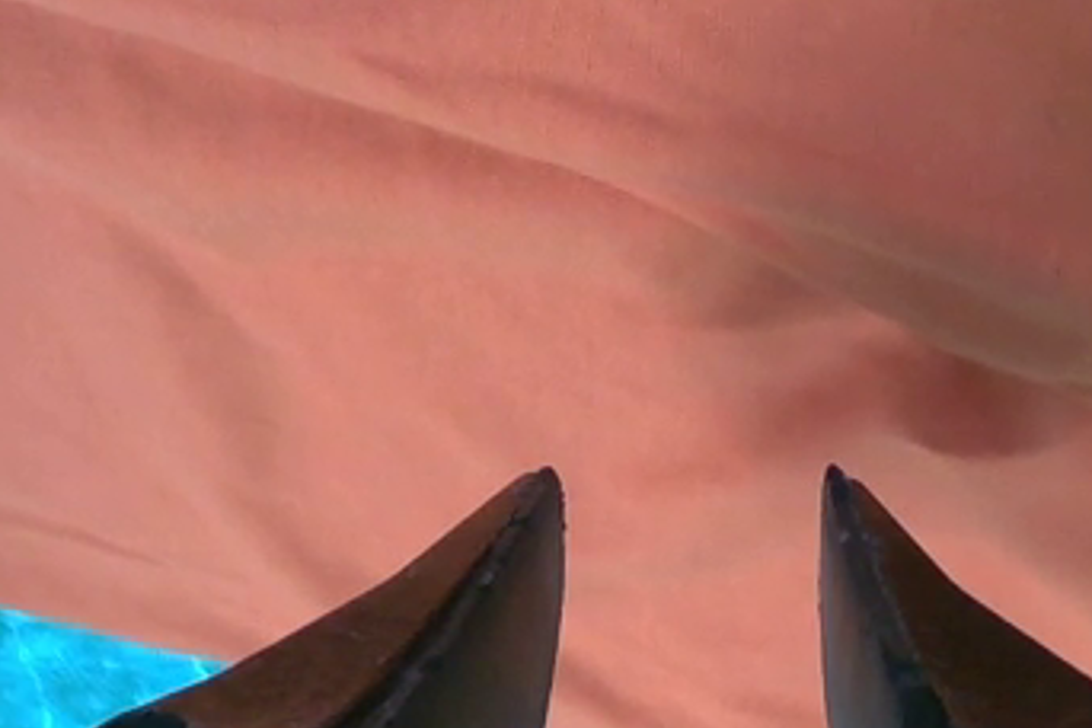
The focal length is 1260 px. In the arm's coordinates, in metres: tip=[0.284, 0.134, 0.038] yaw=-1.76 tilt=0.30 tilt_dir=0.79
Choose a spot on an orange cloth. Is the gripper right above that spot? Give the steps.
Orange cloth: pixel (311, 65)
Going straight down, the gripper lands at: (738, 370)
Error right in the image ≈ -0.047 m
Error up in the image ≈ 0.043 m
Image right, in the arm's axes = (cos(yaw), sin(yaw)) = (cos(-1.76), sin(-1.76)) = (-0.188, -0.982)
Image up, in the arm's axes = (-sin(yaw), cos(yaw)) = (0.982, -0.188)
Move = error right * image right + error up * image up = -0.047 * (-0.188, -0.982) + 0.043 * (0.982, -0.188) = (0.051, 0.038) m
New position = tip + move = (0.284, 0.134) + (0.051, 0.038) = (0.335, 0.172) m
Length of the move = sqrt(0.051^2 + 0.038^2) = 0.064 m
Lined up (within 0.02 m)? 0.064 >= 0.02, so no
